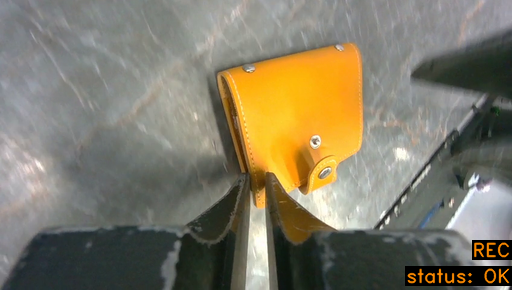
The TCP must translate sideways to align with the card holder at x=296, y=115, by 2.3 cm to the right.
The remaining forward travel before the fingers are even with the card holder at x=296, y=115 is 3.0 cm.
